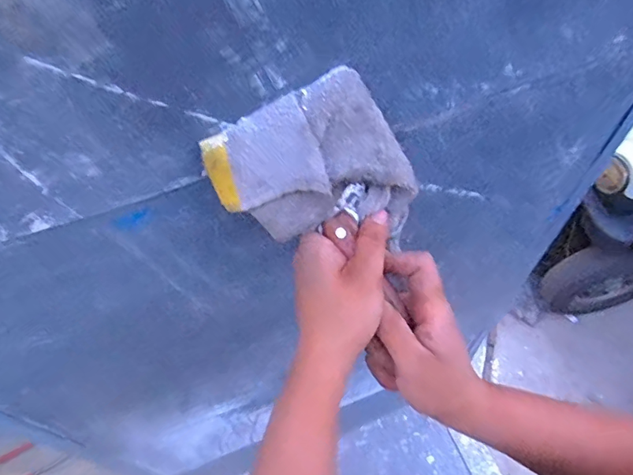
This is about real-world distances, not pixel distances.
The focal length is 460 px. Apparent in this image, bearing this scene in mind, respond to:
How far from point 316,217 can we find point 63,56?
0.187m

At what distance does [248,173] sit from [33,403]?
44.8cm

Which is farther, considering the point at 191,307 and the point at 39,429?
the point at 39,429

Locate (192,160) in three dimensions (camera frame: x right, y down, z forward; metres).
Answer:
(-0.095, -0.059, 0.353)

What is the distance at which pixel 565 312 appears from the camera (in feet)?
6.226

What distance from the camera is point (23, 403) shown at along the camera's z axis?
1.802ft

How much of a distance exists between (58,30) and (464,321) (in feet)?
6.103

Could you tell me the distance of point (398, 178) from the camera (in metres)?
0.335

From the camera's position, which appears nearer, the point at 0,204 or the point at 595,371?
the point at 0,204

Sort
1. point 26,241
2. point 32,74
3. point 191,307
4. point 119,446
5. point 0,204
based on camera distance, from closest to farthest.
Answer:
point 32,74, point 0,204, point 26,241, point 191,307, point 119,446

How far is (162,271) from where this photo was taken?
44.3cm

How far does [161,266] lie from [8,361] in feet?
0.650

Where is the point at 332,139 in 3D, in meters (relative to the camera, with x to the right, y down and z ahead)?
(0.011, -0.070, 0.331)

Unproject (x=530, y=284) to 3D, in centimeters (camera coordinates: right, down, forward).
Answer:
(87.2, 19.2, 187.8)

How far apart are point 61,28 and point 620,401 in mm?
2274

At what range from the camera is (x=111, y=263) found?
40.6 centimetres

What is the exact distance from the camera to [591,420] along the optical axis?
1.151 feet

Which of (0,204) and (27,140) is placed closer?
(27,140)

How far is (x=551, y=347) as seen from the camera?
1912 mm

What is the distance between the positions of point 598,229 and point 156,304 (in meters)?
1.675

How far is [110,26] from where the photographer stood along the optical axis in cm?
25.5

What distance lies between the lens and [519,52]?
39.2 centimetres

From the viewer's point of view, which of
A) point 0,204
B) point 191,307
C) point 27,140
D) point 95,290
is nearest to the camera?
point 27,140
